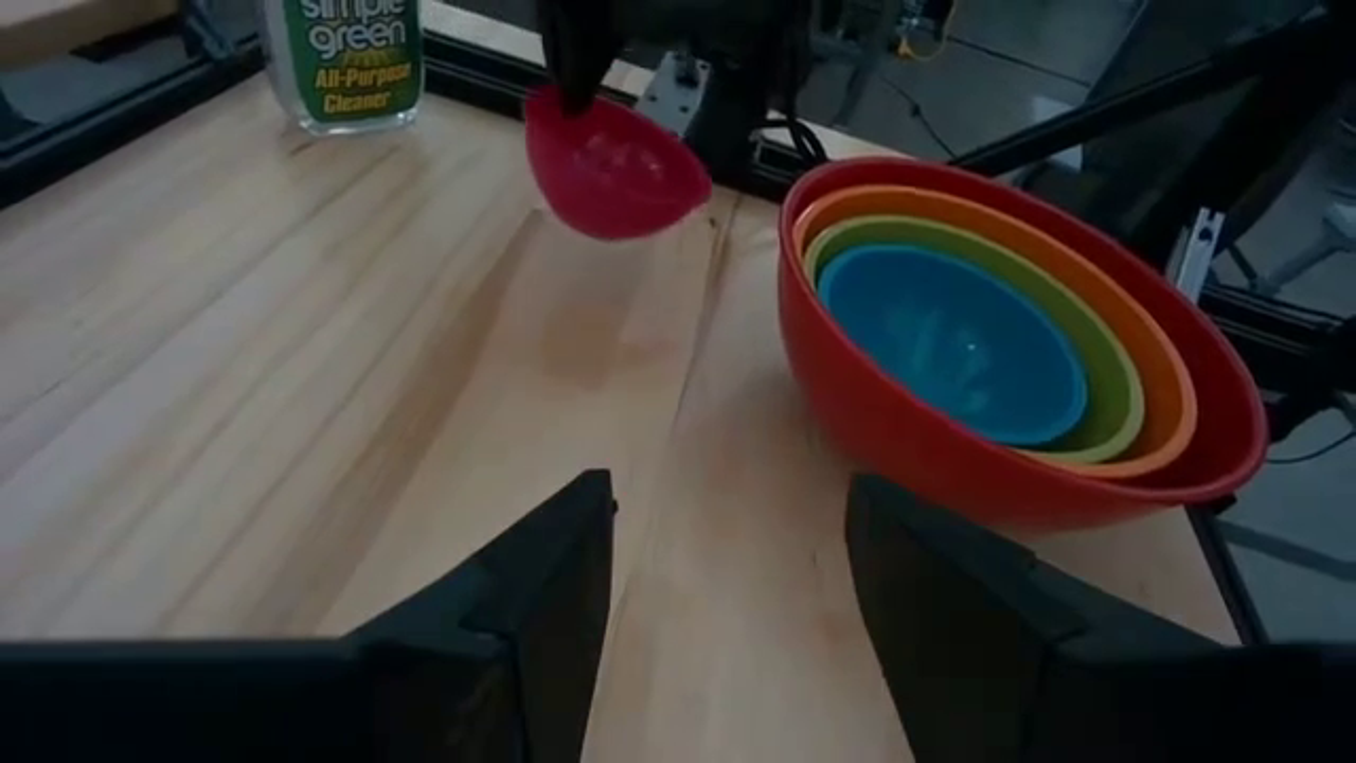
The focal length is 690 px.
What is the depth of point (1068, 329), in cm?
40.7
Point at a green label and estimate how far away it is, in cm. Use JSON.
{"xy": [340, 62], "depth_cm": 46.7}
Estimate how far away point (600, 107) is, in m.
0.420
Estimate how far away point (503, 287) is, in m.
0.429
